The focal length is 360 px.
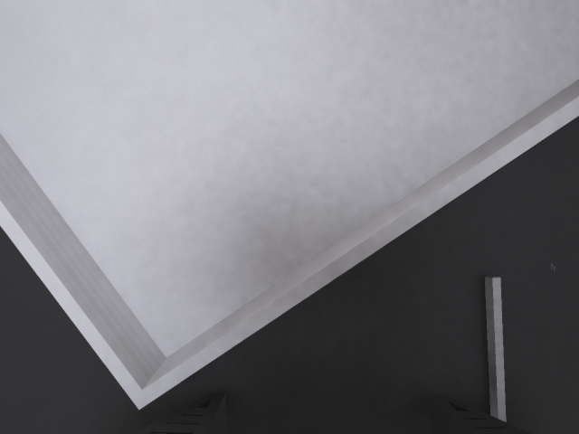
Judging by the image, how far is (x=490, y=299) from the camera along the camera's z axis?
4.16 inches

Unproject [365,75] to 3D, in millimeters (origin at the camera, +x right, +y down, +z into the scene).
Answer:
(22, -40, 101)

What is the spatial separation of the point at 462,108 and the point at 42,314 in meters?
0.141

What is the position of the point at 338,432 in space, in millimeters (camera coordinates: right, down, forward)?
(16, 69, 113)

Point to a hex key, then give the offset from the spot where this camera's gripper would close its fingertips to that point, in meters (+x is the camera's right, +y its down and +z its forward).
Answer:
(495, 345), offset (0.050, -0.021, -0.003)

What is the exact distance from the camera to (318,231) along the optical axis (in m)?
0.105

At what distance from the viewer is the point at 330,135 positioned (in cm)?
10.3

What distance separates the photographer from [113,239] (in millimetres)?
106

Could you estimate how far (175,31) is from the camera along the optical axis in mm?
101

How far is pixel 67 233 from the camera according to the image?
0.337 feet

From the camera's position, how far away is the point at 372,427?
11.3 cm

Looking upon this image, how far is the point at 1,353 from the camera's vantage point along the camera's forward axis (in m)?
0.112
